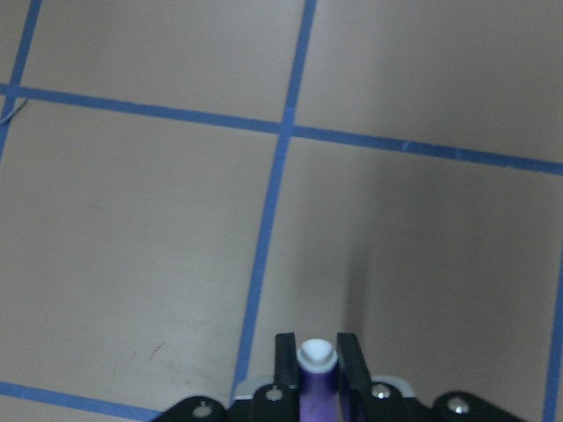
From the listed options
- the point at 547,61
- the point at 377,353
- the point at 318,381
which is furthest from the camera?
the point at 547,61

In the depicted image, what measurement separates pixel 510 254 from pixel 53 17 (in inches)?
17.28

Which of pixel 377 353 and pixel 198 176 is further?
pixel 198 176

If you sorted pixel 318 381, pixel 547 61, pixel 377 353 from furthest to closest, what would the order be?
pixel 547 61 → pixel 377 353 → pixel 318 381

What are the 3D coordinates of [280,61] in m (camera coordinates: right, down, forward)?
(-0.003, -0.130, 0.349)

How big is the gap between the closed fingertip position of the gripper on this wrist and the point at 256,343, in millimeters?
173

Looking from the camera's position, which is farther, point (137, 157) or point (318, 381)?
point (137, 157)

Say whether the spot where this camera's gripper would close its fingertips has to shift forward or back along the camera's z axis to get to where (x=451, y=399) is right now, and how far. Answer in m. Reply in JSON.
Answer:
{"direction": "back", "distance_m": 0.054}

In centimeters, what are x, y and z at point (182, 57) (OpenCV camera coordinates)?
(-8.7, -13.4, 35.2)

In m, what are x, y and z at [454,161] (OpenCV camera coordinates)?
(0.139, -0.042, 0.334)

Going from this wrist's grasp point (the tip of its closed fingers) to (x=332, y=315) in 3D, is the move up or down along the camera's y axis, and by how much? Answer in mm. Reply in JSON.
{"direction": "down", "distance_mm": 24}

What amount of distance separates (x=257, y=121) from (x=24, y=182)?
0.671 ft

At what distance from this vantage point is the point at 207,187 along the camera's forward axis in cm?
33.9

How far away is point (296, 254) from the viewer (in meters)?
0.330

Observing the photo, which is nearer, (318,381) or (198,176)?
(318,381)

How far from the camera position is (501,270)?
0.323 metres

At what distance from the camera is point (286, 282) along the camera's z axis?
1.075 feet

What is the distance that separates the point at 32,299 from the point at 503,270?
0.382 meters

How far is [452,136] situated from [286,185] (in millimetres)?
143

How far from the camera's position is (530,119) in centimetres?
33.5

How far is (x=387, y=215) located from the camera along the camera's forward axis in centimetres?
33.1

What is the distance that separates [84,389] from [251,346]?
0.449ft

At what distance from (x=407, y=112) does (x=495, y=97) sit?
0.074 m

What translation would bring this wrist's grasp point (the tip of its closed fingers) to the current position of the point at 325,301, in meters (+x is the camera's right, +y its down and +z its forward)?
(0.020, 0.014, 0.164)

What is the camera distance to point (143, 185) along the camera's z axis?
341 mm

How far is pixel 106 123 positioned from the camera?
348 millimetres

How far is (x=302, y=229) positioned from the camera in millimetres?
332
